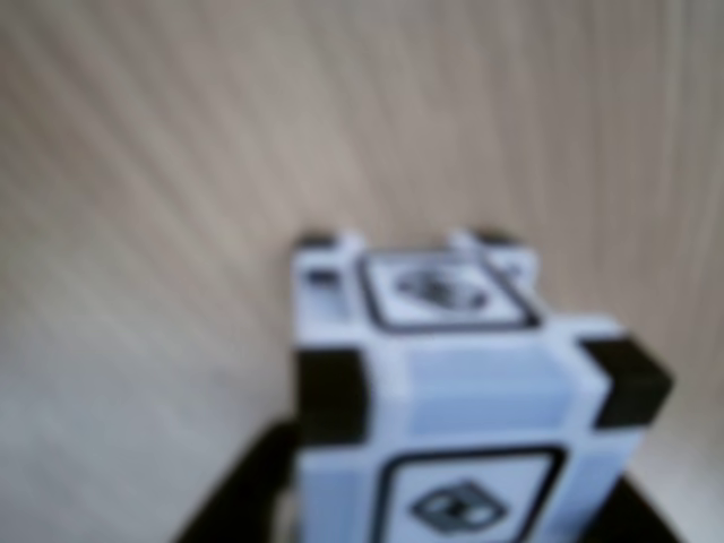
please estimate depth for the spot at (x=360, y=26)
around 2.5 in

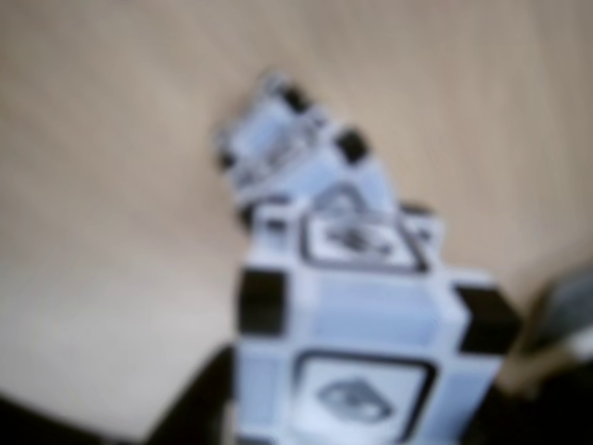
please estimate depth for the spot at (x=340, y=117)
around 6.5 in

